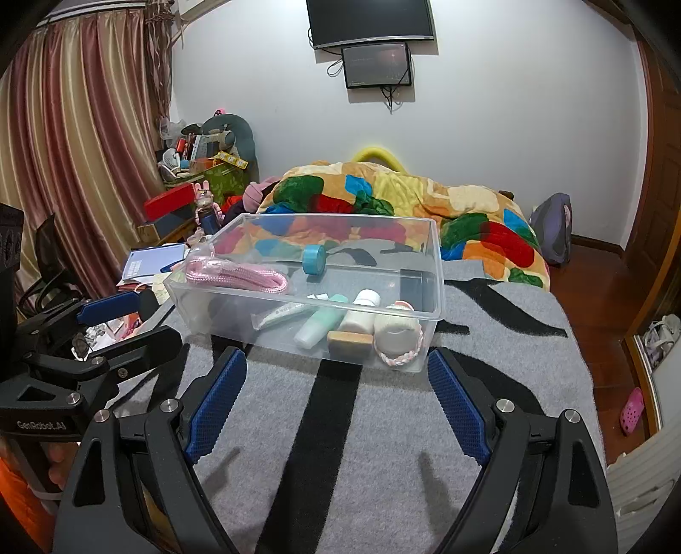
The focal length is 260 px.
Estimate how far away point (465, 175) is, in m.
1.447
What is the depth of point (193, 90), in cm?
147.0
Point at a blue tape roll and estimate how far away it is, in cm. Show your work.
Pixel: (313, 255)
Opposite edges: (314, 244), (314, 274)
Size in pixels = 274 - 244 = 30 px
Real size ~ 3.6 cm
Depth = focal length * real size / size in pixels = 260 * 3.6 / 30 = 31.2 cm
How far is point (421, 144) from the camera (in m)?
1.421
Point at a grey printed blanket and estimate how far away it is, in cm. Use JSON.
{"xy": [330, 457], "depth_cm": 15.7}
